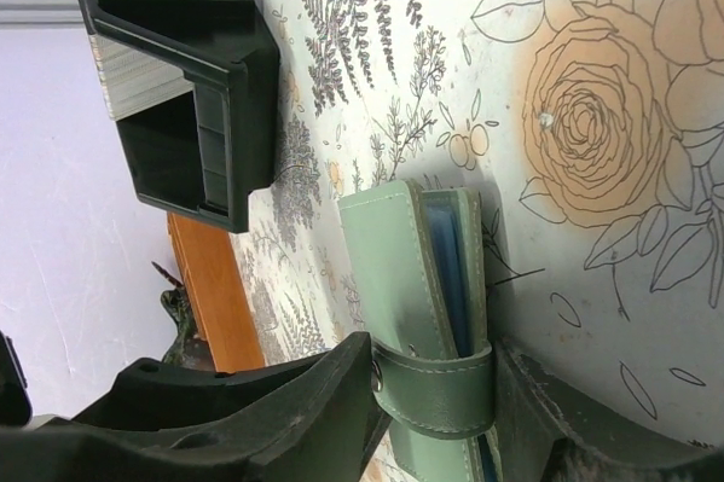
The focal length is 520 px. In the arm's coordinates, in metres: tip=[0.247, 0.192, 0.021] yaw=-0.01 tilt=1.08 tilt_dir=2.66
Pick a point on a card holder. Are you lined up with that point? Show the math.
Card holder: pixel (412, 227)
Where the gripper would land, going straight down: (431, 346)
Gap right in the picture ≈ -0.008 m
Gap up in the picture ≈ 0.034 m
Picture right, in the arm's axes = (cos(yaw), sin(yaw)) = (cos(-0.01), sin(-0.01)) = (1.000, -0.010)
Picture up, in the arm's axes = (-sin(yaw), cos(yaw)) = (0.010, 1.000)
Move = gap right × picture right + gap up × picture up = -0.008 × (1.000, -0.010) + 0.034 × (0.010, 1.000) = (-0.008, 0.034) m
Target = tip + move = (0.247, 0.192) + (-0.008, 0.034) = (0.239, 0.226) m
Distance to move = √((-0.008)² + 0.034²) = 0.035 m
Lined up (within 0.02 m)? 0.035 ≥ 0.02, so no
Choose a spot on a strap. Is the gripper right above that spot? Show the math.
Strap: pixel (434, 396)
Where the gripper would land, going straight down: (431, 346)
Gap right in the picture ≈ 0.010 m
Gap up in the picture ≈ -0.009 m
Picture right, in the arm's axes = (cos(yaw), sin(yaw)) = (cos(-0.01), sin(-0.01)) = (1.000, -0.010)
Picture up, in the arm's axes = (-sin(yaw), cos(yaw)) = (0.010, 1.000)
Move = gap right × picture right + gap up × picture up = 0.010 × (1.000, -0.010) + (-0.009) × (0.010, 1.000) = (0.010, -0.009) m
Target = tip + move = (0.247, 0.192) + (0.010, -0.009) = (0.257, 0.183) m
Distance to move = √(0.010² + (-0.009)²) = 0.013 m
Lined up (within 0.02 m)? 0.013 < 0.02, so yes
